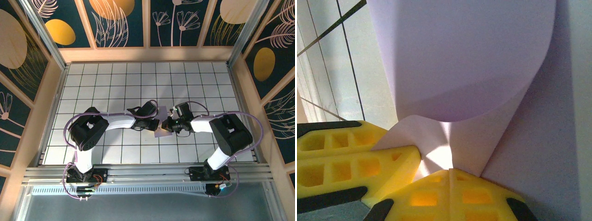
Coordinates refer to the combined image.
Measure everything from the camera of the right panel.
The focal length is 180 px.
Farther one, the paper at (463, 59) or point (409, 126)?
point (409, 126)
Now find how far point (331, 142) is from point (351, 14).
around 9.6 cm
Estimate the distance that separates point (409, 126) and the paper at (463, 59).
around 4.9 cm
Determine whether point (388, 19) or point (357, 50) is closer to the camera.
point (388, 19)
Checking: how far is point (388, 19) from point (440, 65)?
around 4.7 cm
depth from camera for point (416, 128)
around 9.9 cm
